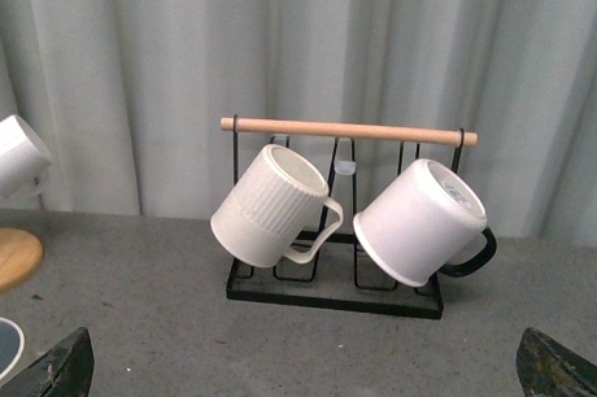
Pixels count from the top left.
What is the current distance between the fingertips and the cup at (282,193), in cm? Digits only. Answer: 36.7
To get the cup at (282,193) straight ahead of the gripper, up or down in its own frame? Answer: down
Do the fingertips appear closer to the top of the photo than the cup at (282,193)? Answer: no
